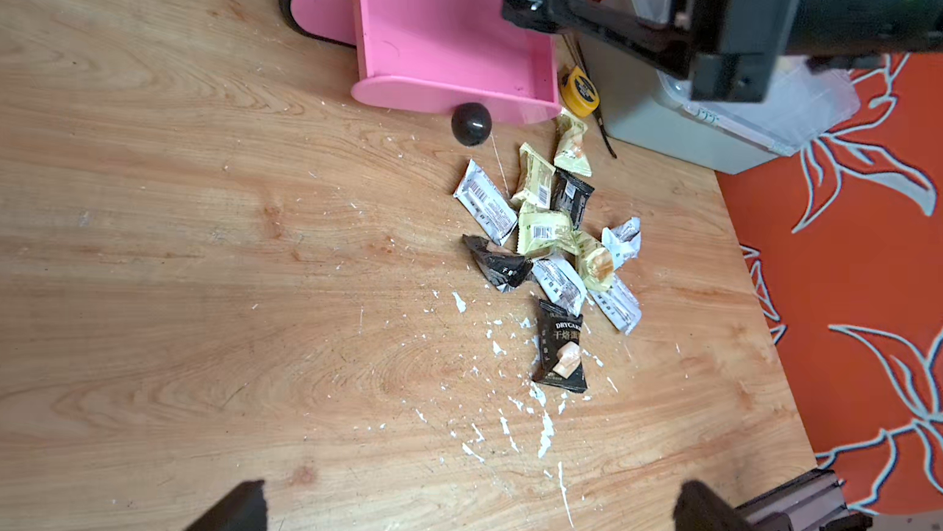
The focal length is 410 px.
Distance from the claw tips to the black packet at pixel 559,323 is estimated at 0.312 m.
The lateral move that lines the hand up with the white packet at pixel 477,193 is 0.012 m to the right.
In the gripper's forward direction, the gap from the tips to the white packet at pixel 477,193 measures 0.327 m.
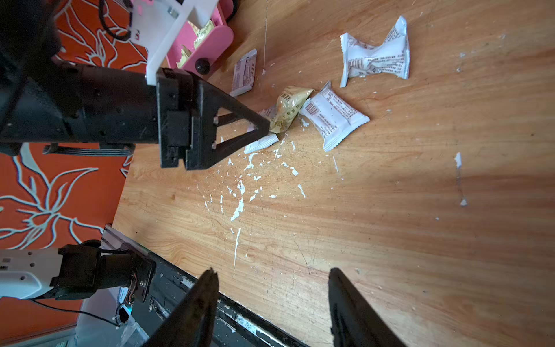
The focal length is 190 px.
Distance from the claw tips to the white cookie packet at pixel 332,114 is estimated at 0.183 m.
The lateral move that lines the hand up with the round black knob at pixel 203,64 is 0.148 m to the left.
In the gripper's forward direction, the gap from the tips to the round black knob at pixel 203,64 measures 0.393 m.
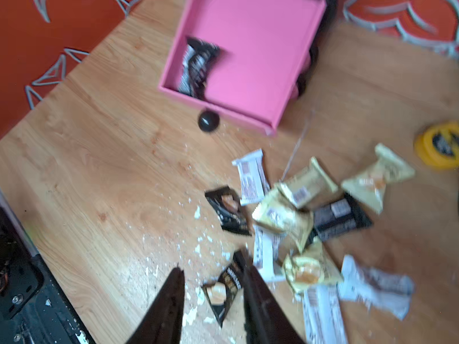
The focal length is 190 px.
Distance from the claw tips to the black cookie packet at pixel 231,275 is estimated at 0.184 m.
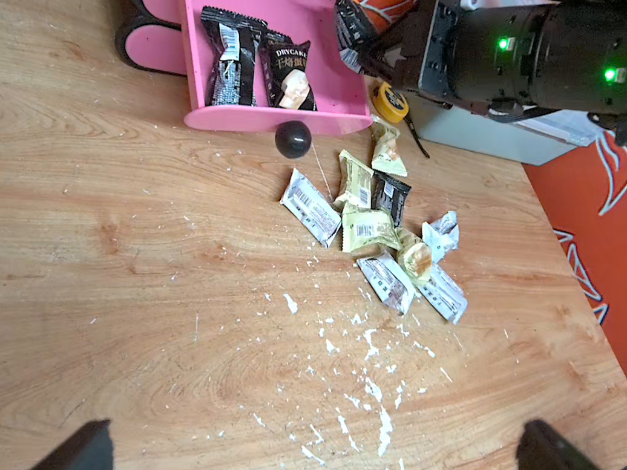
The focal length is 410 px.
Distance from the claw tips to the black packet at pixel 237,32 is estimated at 0.287 m.
